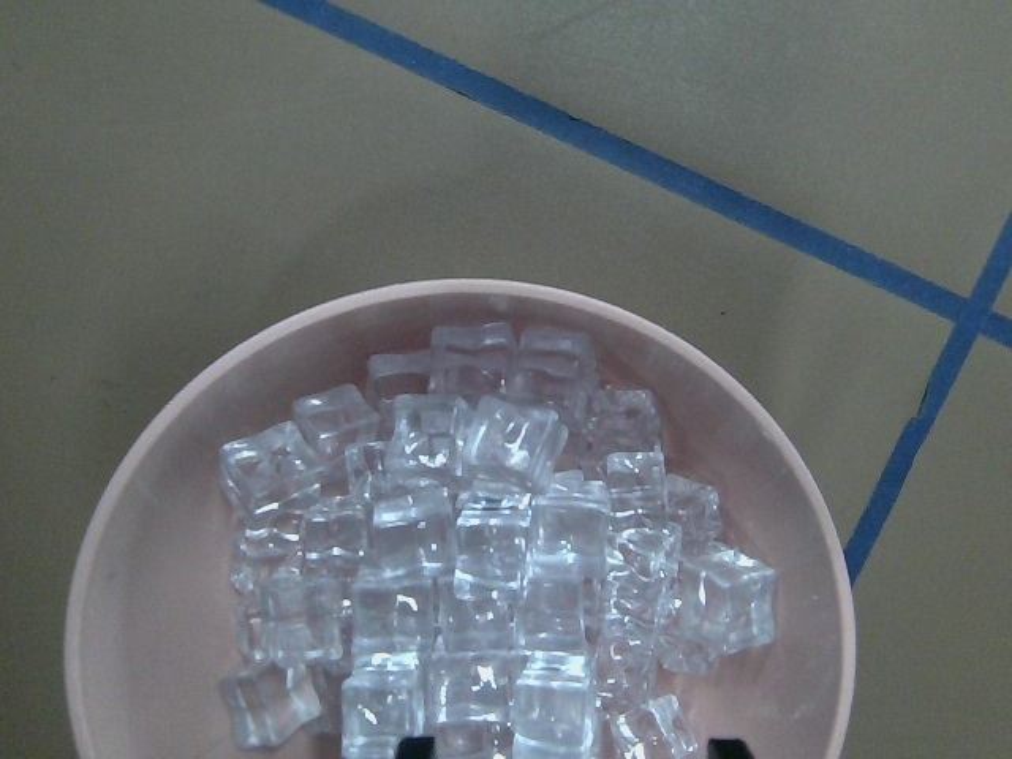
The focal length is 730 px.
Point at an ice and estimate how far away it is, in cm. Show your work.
Position in the image: (269, 699)
Edge pixels: (230, 716), (314, 691)
Size in pixels = sqrt((314 - 230)^2 + (716 - 691)^2) = 88 px
True size ≈ 2.8 cm
Distance = focal length * true size / size in pixels = 730 * 2.8 / 88 = 23.2 cm
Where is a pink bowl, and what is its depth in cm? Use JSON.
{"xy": [149, 615], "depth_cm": 21.0}
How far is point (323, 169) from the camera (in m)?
0.267
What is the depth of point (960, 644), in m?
0.296
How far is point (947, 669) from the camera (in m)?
0.297
